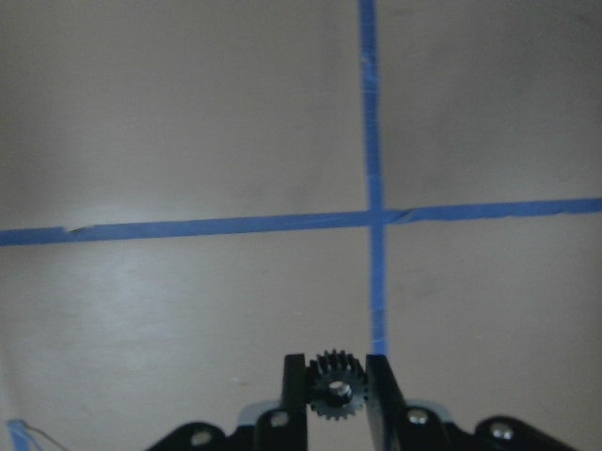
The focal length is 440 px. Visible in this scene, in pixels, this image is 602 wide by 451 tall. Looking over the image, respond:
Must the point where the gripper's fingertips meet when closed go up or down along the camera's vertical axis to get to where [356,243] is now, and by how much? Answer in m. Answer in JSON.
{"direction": "up", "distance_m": 0.046}

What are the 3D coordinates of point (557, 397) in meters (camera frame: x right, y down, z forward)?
(0.186, 0.126, 0.318)

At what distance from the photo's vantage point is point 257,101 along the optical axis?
10.18 inches

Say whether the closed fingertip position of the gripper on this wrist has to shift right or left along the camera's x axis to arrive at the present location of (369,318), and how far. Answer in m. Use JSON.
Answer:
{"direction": "right", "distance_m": 0.033}

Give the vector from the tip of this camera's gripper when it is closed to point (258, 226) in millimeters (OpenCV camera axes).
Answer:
(-40, -57, 115)

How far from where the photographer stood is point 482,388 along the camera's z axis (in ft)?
1.024

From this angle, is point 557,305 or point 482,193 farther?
point 557,305

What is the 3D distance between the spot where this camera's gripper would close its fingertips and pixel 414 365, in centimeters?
16.3

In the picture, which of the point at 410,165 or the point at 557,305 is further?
the point at 557,305

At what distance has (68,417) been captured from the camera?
29.4 cm

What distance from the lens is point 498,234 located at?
0.944ft

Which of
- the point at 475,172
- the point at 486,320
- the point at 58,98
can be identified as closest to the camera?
the point at 58,98

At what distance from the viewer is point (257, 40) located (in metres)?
0.251

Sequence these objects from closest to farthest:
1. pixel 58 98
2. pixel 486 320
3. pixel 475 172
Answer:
pixel 58 98 < pixel 475 172 < pixel 486 320

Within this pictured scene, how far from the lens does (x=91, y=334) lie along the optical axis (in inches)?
11.13

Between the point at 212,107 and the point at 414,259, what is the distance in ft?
0.522

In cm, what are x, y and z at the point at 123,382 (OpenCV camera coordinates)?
(-11.9, 10.5, 29.1)

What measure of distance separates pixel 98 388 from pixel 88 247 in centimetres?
9.7

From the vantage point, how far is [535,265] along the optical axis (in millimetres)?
294

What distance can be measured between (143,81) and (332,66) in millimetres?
110

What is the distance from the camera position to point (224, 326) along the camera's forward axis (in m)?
0.288

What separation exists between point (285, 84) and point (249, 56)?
0.025 meters

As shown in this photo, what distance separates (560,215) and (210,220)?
0.228 meters

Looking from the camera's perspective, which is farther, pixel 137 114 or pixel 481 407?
pixel 481 407

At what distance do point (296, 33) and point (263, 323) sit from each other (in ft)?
0.594

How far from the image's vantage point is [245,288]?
0.929ft

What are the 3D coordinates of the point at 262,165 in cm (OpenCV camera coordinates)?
(-2.4, -3.7, 26.7)
